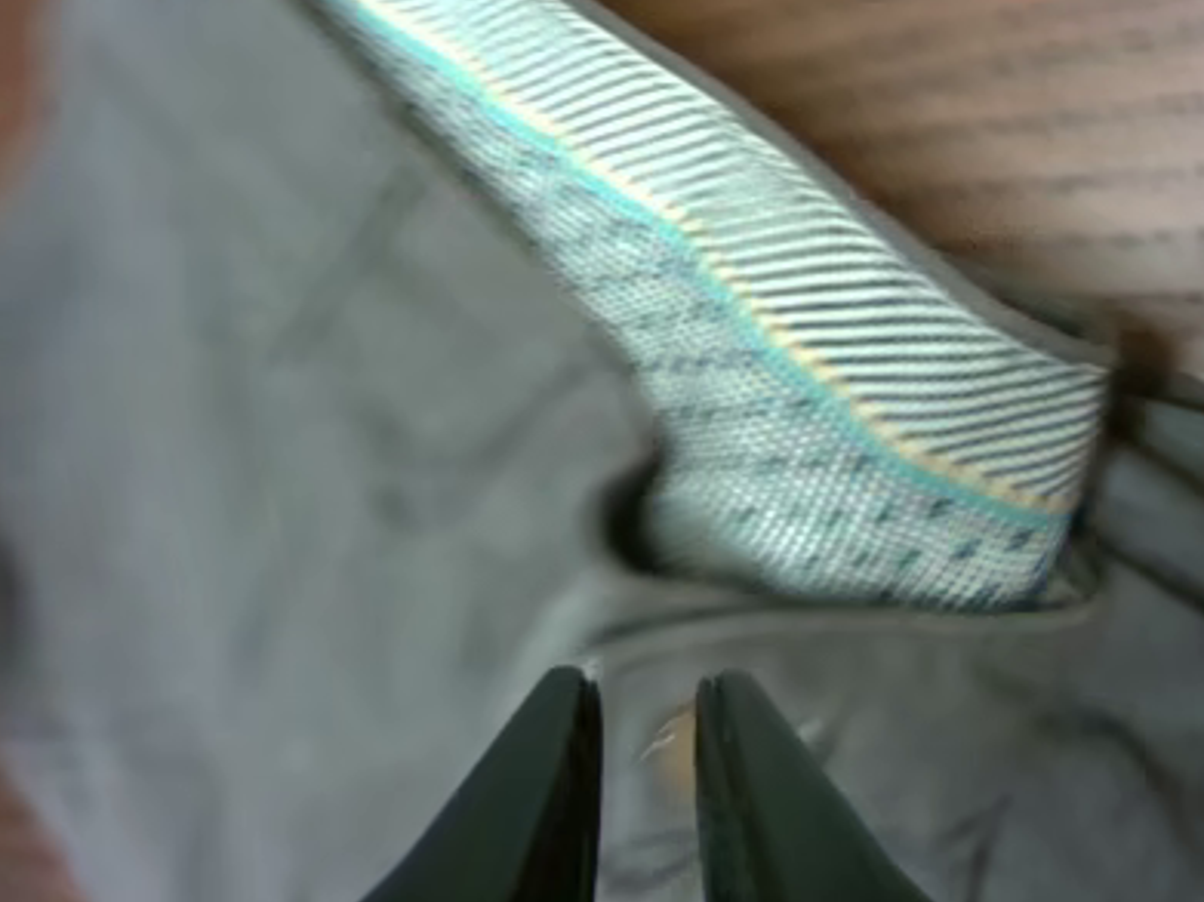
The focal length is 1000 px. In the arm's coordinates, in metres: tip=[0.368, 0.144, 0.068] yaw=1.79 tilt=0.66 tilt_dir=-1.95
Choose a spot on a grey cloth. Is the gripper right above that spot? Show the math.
Grey cloth: at (1183, 765)
Where the gripper would land: (880, 561)
Gap right in the picture ~ 0.041 m
Gap up in the picture ~ -0.021 m
Picture right, in the arm's axes = (cos(yaw), sin(yaw)) = (cos(1.79), sin(1.79)) = (-0.217, 0.976)
Picture up, in the arm's axes = (-sin(yaw), cos(yaw)) = (-0.976, -0.217)
Move = gap right * picture right + gap up * picture up = 0.041 * (-0.217, 0.976) + (-0.021) * (-0.976, -0.217) = (0.012, 0.045) m
New position = tip + move = (0.368, 0.144) + (0.012, 0.045) = (0.380, 0.189) m
Distance to move = sqrt(0.012**2 + 0.045**2) = 0.047 m
Lined up (within 0.02 m)? 0.047 >= 0.02, so no
